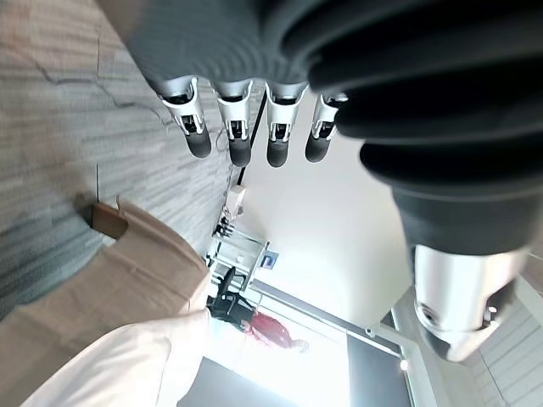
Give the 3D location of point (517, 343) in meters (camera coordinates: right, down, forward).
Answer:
(1.948, 1.015, 2.143)

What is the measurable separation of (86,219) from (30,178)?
26.0 centimetres

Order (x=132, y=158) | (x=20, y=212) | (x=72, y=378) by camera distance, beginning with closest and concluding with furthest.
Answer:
(x=72, y=378)
(x=20, y=212)
(x=132, y=158)

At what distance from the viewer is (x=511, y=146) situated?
0.06 meters

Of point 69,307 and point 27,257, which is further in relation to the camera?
point 27,257

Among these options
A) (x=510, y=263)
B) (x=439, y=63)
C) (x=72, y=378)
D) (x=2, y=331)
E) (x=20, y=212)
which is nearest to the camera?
(x=439, y=63)

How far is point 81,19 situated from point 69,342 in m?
0.76

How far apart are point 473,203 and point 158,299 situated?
0.81 m

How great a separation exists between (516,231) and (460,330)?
0.06m

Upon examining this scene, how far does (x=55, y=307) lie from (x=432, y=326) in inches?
31.21

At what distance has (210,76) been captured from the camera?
0.272ft

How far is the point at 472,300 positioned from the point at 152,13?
0.13 m

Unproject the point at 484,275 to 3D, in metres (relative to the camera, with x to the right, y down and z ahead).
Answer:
(0.067, 0.019, 0.086)

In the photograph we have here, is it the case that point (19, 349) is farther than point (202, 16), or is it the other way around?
point (19, 349)

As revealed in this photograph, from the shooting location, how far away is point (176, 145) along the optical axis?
1255 mm

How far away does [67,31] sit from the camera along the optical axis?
63.2 cm

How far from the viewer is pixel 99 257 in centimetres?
77.0

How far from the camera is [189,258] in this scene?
35.35 inches

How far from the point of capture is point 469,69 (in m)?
0.05

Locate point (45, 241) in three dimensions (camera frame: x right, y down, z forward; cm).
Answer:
(-72.3, 7.0, 83.1)

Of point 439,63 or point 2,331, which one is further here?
point 2,331

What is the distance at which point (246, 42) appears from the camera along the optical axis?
66 mm

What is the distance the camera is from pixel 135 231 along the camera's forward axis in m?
0.89
